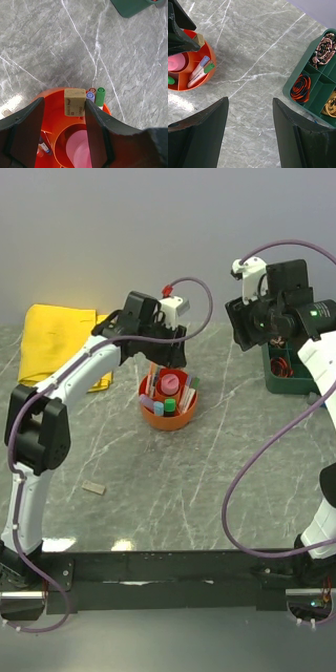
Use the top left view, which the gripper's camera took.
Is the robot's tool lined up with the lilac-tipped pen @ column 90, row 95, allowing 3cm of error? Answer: no
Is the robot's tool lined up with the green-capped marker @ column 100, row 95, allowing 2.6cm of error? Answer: no
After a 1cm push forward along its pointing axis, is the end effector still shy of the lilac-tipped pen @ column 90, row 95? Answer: yes
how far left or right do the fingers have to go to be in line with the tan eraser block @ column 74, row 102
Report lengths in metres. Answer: 0.011m to the right to line up with the tan eraser block @ column 74, row 102.
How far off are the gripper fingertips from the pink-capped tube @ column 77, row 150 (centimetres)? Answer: 5.5cm, roughly.
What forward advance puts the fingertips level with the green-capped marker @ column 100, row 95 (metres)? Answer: The green-capped marker @ column 100, row 95: 0.030m.
